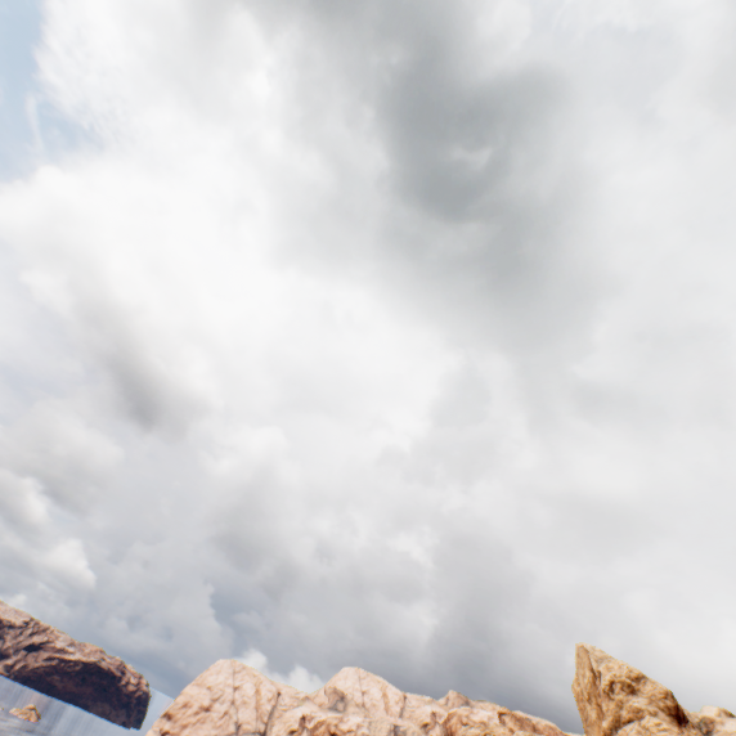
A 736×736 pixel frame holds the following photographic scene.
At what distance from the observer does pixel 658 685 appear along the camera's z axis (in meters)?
53.9

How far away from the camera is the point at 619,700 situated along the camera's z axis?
52.5 m

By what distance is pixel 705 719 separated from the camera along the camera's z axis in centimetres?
5317

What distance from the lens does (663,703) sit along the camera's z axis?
52.0m

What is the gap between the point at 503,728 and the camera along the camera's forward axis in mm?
75933

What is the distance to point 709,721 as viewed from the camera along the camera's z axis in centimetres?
5232

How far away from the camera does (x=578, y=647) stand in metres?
63.6

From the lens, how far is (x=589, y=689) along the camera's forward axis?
2331 inches

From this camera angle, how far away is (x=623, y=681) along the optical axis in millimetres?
54036
